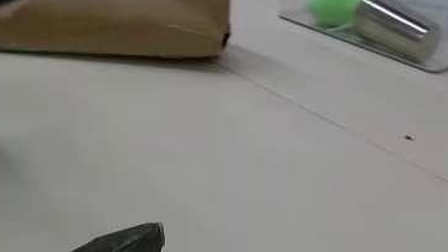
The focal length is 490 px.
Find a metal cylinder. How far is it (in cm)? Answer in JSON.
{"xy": [384, 21], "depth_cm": 54.4}
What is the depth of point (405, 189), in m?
0.29
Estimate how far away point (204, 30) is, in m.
0.40
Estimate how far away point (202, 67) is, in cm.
43.0
